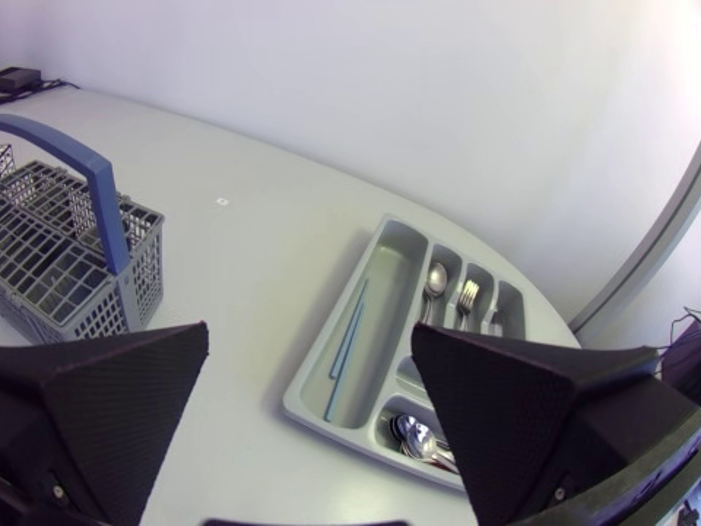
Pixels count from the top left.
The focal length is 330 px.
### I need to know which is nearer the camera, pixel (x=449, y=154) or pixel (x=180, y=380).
pixel (x=180, y=380)

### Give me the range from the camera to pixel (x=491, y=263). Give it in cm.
66.9

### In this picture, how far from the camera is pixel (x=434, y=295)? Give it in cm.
50.4

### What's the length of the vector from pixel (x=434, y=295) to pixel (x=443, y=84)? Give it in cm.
41.7

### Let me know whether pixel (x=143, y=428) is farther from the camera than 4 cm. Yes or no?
yes

